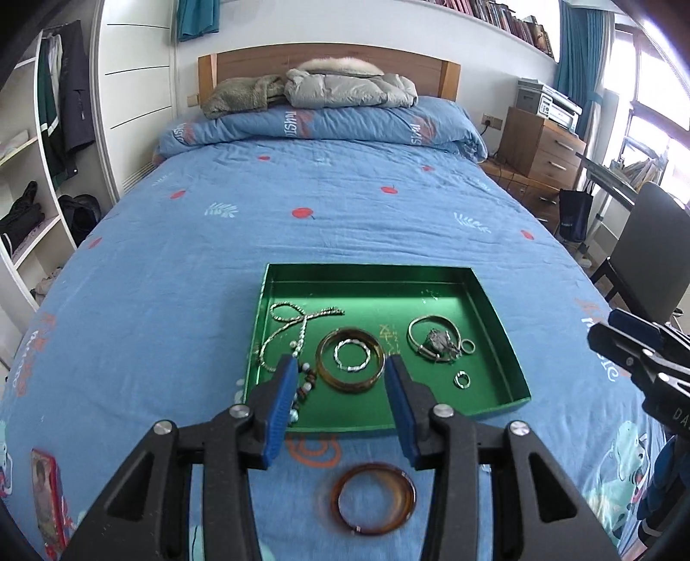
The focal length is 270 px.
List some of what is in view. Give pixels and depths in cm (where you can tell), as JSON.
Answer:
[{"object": "twisted silver ring-shaped bracelet", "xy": [352, 355]}, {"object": "shallow green metal tray", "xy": [480, 316], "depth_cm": 33.5}, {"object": "silver beaded chain necklace", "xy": [298, 321]}, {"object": "thin silver bangle", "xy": [424, 334]}, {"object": "blue patterned bedspread", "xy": [345, 207], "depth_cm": 53.8}]

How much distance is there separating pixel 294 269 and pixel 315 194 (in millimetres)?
294

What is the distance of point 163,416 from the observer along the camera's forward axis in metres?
0.213

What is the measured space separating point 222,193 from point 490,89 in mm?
1785

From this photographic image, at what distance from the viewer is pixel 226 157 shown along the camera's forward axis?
79.3 cm

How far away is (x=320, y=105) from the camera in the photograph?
0.902 m

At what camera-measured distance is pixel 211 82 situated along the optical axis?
1.060m

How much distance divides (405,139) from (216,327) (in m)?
1.087

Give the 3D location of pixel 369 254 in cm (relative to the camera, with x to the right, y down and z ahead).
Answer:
(4.6, -5.9, 42.7)

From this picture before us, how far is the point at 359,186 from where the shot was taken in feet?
2.075

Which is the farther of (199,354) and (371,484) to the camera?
(199,354)

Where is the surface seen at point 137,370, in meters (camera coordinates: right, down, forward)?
(-0.252, 0.099, 0.244)

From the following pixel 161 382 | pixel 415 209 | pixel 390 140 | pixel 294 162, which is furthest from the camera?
pixel 390 140

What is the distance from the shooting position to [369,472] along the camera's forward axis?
201mm

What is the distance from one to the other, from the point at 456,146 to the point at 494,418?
48.15 inches

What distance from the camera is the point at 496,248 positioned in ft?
1.601

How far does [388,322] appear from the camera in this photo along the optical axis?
326 mm

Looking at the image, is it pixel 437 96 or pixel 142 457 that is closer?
pixel 142 457
